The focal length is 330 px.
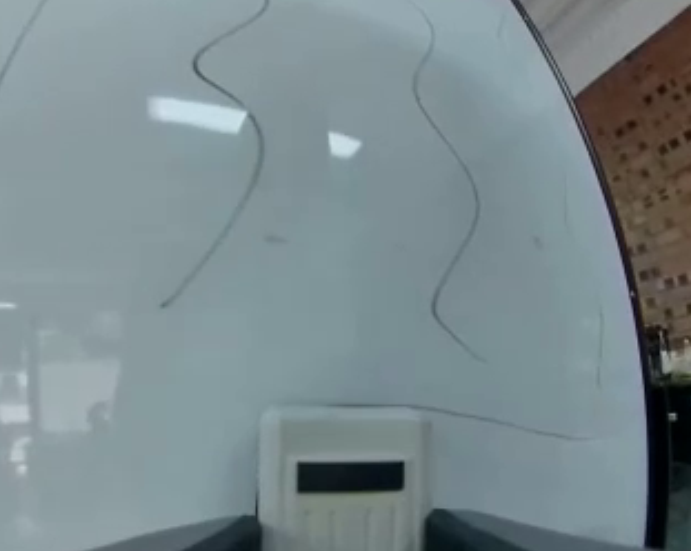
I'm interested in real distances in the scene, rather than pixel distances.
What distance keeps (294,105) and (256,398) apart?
0.148m

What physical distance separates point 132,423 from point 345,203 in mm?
132

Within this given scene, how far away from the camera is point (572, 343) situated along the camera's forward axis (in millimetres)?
210

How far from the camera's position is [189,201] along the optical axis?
0.135 meters

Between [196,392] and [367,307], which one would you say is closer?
[196,392]

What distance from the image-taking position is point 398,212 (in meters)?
0.177

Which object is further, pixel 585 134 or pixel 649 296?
pixel 649 296

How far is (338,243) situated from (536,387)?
0.147m

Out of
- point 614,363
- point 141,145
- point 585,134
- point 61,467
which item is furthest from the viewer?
point 585,134

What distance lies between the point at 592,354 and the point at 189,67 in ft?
1.047

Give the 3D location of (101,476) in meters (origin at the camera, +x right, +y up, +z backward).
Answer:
(-0.087, -0.067, -0.088)

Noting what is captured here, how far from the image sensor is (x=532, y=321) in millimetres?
197

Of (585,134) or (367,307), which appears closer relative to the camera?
(367,307)

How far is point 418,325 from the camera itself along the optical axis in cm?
15.9

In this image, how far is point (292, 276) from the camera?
0.142 m

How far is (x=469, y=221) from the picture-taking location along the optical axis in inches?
7.81

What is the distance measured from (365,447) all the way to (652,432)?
347mm

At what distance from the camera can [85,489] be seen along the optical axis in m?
0.084

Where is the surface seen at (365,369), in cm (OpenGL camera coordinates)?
(0.9, -4.1, -14.1)

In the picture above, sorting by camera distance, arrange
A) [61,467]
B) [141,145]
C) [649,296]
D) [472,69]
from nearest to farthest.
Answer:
[61,467]
[141,145]
[472,69]
[649,296]

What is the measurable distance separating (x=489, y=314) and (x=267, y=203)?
13.2 cm

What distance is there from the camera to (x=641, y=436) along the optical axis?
8.93 inches

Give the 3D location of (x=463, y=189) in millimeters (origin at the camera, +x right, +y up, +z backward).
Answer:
(73, 55, -205)
